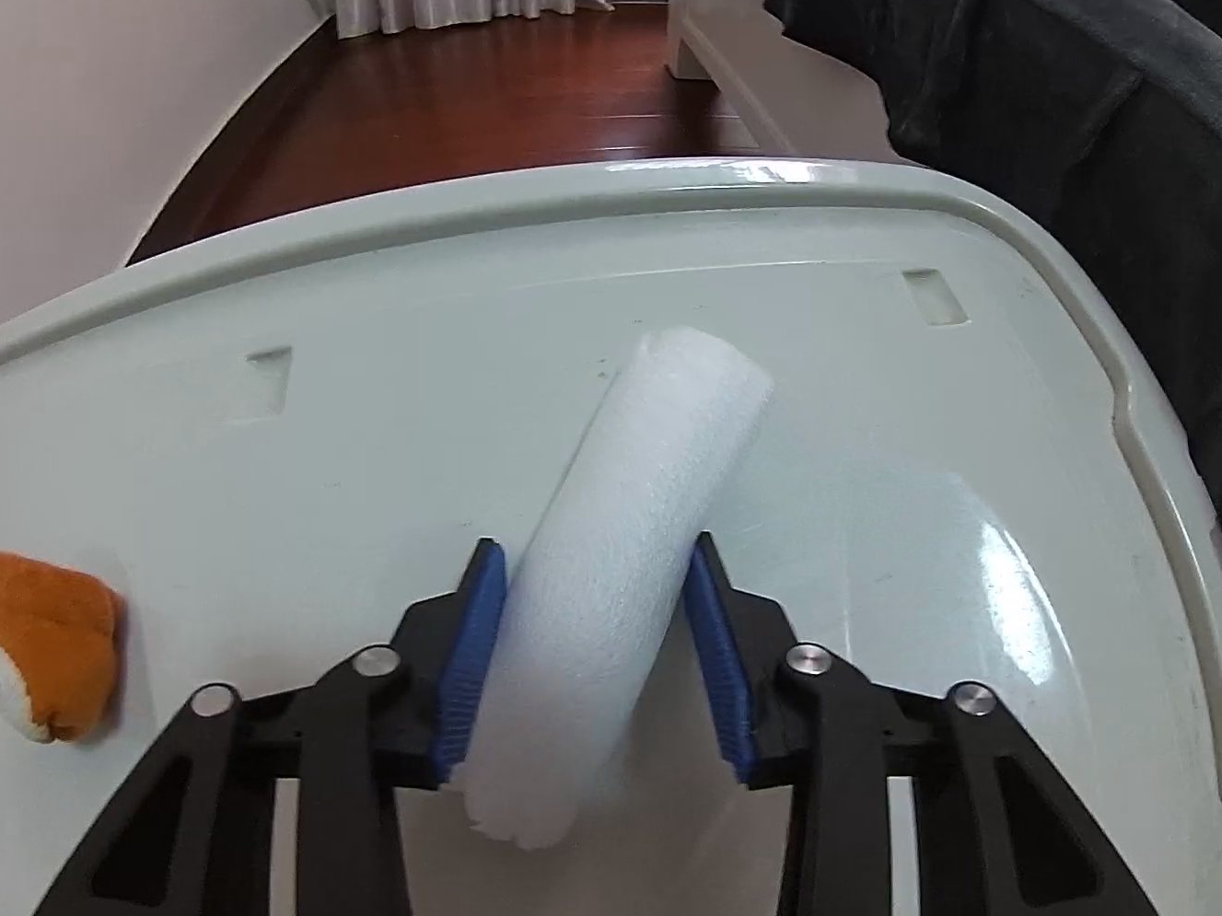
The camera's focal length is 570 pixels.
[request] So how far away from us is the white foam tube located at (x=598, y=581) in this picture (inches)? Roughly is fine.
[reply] 4 in
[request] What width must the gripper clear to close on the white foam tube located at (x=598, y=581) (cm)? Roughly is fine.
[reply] 3 cm
